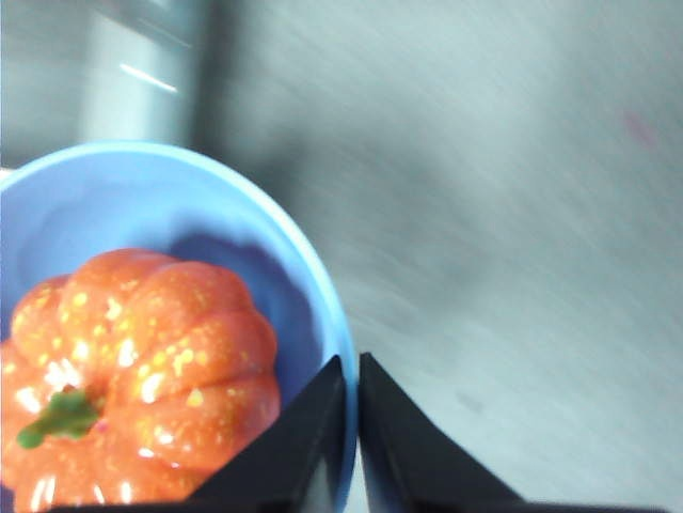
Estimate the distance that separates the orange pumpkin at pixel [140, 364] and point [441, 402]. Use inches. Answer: 5.3 inches
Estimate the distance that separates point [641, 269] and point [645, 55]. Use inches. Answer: 3.5 inches
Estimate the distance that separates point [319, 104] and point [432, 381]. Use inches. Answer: 5.4 inches
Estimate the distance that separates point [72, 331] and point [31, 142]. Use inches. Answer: 7.9 inches
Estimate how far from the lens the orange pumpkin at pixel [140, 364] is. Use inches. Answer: 4.3 inches
